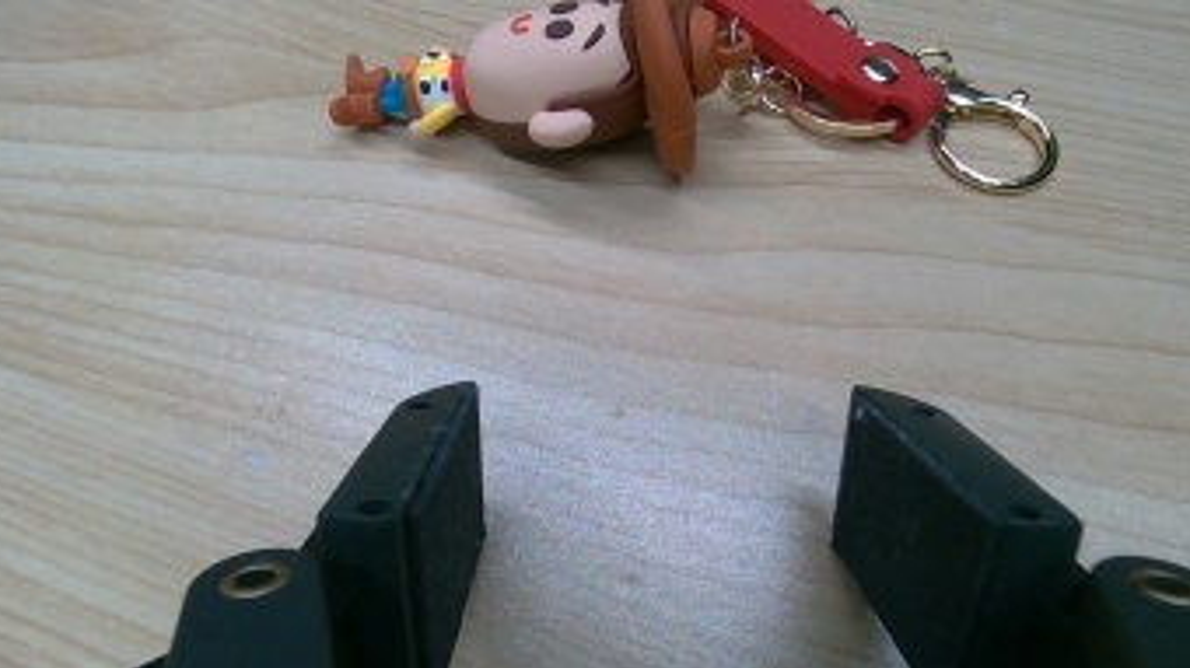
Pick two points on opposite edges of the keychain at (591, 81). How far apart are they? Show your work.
Real span ≈ 13.3 cm
Endpoints: (349, 71), (1024, 101)
Span in the image = √((1024 - 349)² + (101 - 71)²) = 676 px
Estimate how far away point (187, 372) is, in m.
0.121
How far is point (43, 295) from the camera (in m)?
0.129
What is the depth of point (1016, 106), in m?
0.150
